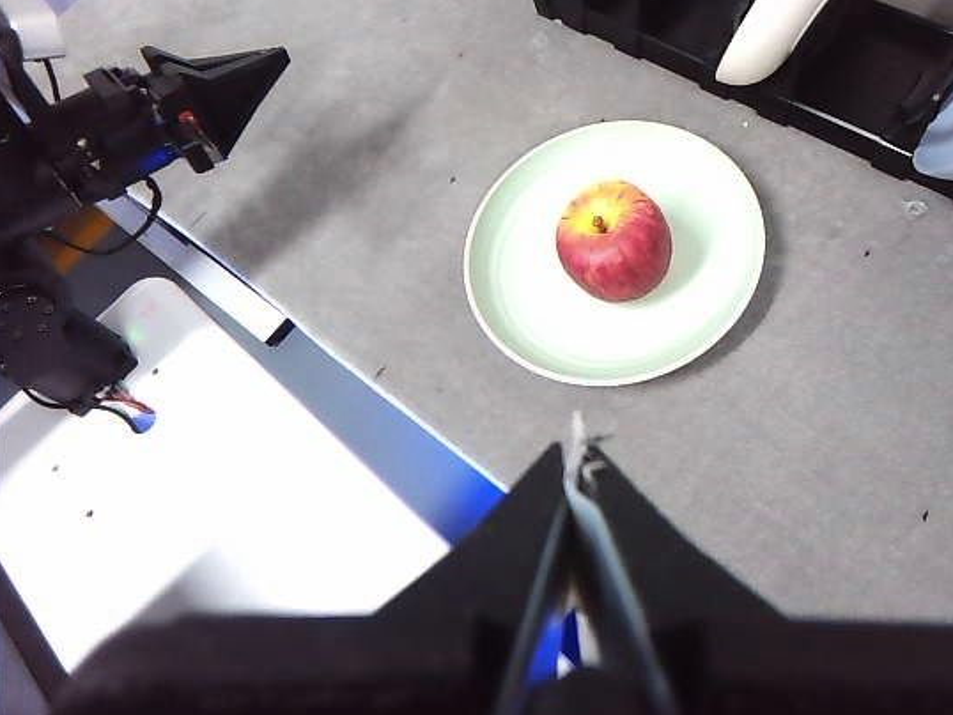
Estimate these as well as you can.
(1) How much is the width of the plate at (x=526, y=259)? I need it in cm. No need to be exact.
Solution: 20
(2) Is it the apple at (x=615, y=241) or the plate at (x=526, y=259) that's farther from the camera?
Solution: plate
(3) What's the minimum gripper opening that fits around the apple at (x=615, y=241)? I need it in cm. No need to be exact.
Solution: 7
